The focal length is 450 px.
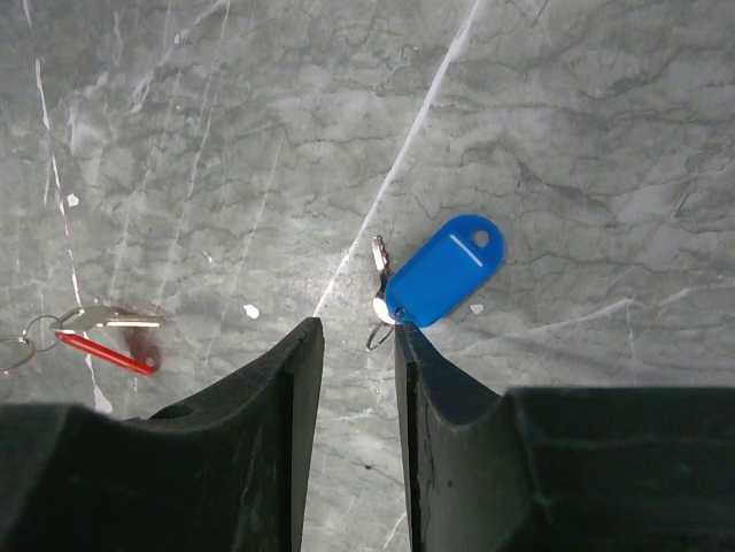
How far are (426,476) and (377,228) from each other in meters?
0.106

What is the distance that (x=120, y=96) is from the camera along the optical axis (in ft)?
0.616

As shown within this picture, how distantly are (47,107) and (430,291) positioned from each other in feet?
0.647

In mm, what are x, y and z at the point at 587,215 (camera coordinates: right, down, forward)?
(62, -17, 132)

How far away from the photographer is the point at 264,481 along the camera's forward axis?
0.064 m

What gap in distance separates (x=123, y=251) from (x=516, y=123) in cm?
18.8

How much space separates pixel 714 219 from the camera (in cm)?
11.9

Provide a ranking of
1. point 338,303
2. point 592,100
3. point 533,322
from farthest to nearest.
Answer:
1. point 338,303
2. point 533,322
3. point 592,100

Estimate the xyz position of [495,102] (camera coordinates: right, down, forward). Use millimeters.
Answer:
(35, -50, 132)

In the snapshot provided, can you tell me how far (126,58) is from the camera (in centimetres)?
18.0

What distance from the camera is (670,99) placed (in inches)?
4.53

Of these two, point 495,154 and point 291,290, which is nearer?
point 495,154

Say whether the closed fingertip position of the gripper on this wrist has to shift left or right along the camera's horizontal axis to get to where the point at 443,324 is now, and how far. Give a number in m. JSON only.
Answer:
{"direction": "right", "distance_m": 0.027}

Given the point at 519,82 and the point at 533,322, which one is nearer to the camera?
the point at 519,82

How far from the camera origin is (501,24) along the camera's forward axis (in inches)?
4.91

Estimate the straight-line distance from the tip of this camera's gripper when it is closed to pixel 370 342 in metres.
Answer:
0.028

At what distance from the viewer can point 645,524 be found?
29 mm

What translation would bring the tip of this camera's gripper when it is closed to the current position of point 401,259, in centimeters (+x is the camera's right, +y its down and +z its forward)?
(1.2, -2.2, 1.1)

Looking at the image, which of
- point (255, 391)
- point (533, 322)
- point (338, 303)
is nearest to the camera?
point (255, 391)

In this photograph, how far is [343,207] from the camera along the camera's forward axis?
163mm

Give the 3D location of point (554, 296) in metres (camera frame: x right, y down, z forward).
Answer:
(0.056, 0.007, 0.143)

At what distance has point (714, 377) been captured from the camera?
0.432 ft

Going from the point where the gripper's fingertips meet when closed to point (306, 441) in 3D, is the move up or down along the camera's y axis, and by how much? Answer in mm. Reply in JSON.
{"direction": "down", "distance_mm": 23}

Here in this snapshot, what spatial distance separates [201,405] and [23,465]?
0.047m

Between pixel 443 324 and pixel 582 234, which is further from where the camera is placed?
pixel 443 324

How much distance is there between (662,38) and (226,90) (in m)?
0.138

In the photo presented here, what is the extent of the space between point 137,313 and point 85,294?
0.125ft
